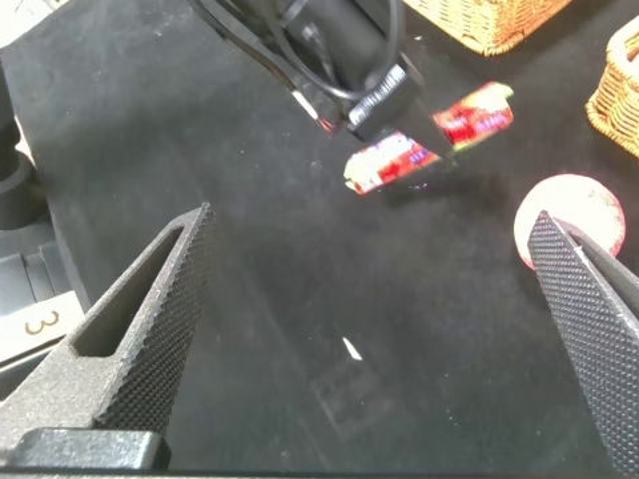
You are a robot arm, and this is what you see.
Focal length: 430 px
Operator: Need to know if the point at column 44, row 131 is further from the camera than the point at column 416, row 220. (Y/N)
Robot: Y
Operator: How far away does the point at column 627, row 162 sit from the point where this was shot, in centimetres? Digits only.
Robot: 33.0
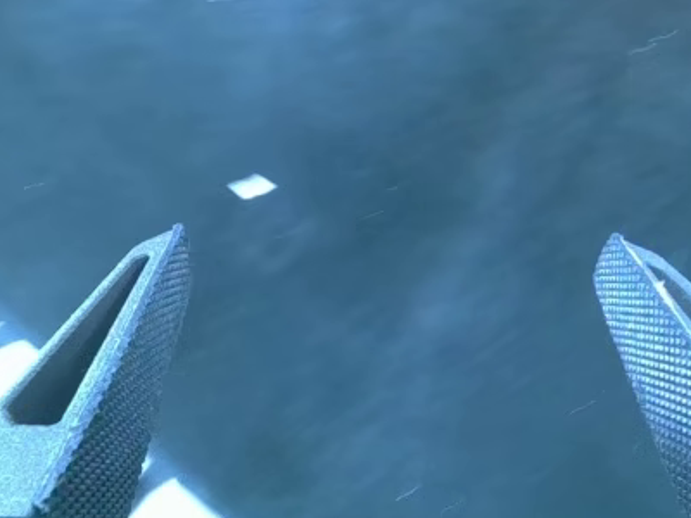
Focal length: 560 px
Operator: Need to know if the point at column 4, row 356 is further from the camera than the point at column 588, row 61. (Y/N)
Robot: Y
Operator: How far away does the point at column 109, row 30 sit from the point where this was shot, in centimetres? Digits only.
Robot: 43.3
